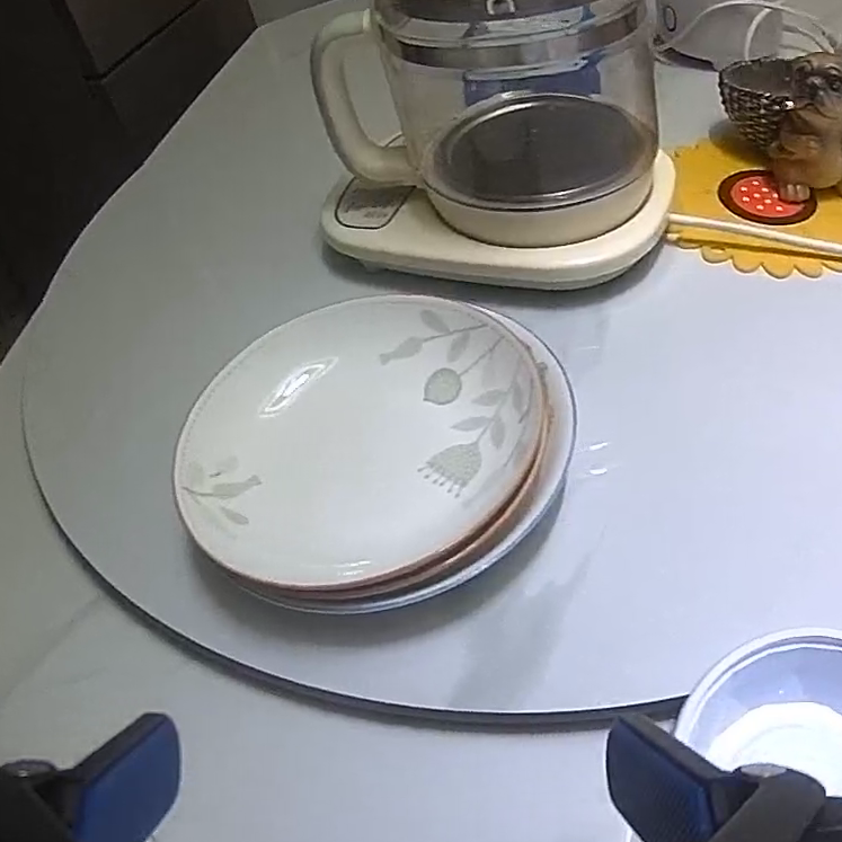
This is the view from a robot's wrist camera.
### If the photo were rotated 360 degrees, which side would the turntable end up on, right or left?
right

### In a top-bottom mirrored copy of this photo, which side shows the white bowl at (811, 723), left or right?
right

